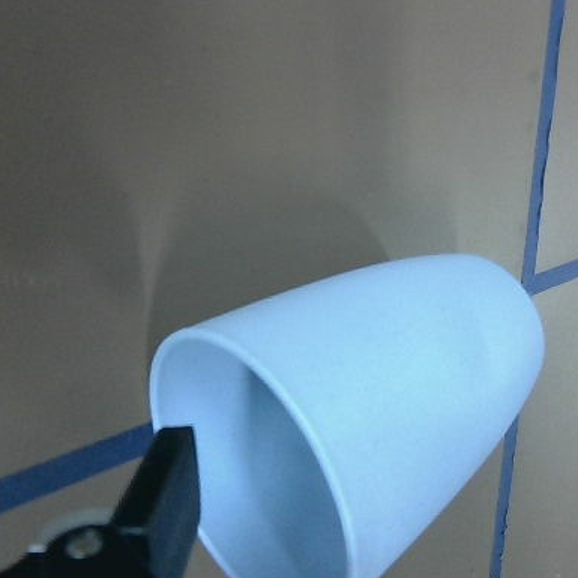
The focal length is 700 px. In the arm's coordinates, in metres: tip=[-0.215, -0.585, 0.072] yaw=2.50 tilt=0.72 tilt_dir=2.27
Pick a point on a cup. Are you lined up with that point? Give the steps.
Cup: at (347, 400)
Going straight down, the gripper lands at: (394, 439)
Offset right in the image ≈ -0.010 m
Offset up in the image ≈ 0.011 m
Image right, in the arm's axes = (cos(yaw), sin(yaw)) = (cos(2.50), sin(2.50)) = (-0.801, 0.598)
Image up, in the arm's axes = (-sin(yaw), cos(yaw)) = (-0.598, -0.801)
Move = offset right × image right + offset up × image up = -0.010 × (-0.801, 0.598) + 0.011 × (-0.598, -0.801) = (0.001, -0.015) m
Goal = tip + move = (-0.215, -0.585) + (0.001, -0.015) = (-0.214, -0.600) m
Distance to move = √(0.001² + (-0.015)²) = 0.015 m
Lined up (within 0.02 m)? 0.015 < 0.02, so yes
